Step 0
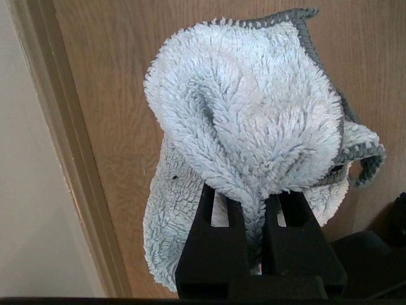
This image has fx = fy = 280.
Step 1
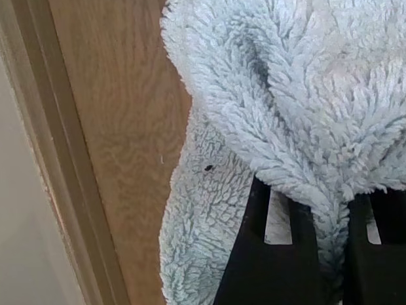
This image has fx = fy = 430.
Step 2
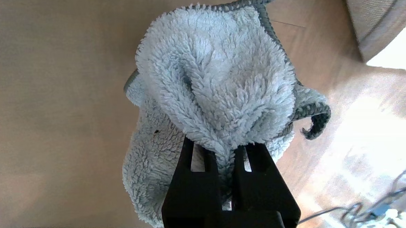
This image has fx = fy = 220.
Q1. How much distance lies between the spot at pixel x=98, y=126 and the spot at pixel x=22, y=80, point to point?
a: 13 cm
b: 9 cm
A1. b

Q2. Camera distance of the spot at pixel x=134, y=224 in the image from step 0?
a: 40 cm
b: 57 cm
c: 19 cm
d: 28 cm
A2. b

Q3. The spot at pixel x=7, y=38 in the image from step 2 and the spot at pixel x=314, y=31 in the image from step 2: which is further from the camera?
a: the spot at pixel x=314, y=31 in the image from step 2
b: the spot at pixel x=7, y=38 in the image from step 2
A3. a

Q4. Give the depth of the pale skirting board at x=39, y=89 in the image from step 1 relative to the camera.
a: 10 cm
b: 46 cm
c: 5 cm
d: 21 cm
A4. b

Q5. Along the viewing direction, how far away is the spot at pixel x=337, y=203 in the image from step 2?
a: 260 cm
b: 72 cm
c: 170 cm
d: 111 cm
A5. b

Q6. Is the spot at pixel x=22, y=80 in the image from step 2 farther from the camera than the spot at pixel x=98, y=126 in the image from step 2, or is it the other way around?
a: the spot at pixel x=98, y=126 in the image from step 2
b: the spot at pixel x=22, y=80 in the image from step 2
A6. a

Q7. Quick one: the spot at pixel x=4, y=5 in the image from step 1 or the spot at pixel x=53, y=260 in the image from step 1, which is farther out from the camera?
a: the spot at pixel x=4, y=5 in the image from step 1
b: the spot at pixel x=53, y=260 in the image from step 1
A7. b

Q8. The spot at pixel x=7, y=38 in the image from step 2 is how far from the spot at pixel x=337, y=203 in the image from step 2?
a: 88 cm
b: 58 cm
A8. a

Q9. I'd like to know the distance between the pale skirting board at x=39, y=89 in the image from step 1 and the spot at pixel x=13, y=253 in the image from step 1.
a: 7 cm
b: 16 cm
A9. b

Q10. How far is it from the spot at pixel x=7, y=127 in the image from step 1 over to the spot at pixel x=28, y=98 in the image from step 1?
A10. 4 cm

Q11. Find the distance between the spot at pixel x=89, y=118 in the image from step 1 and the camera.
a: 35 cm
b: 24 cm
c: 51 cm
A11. c

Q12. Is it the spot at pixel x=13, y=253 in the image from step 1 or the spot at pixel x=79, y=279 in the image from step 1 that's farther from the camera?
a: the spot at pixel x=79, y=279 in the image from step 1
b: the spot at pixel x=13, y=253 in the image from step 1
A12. a

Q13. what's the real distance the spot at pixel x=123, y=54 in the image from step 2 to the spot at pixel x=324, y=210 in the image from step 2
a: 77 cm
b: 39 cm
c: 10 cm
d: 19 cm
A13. a

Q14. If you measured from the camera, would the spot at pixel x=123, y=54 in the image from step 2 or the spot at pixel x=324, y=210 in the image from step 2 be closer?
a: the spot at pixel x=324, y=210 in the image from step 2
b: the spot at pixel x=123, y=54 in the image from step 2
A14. b

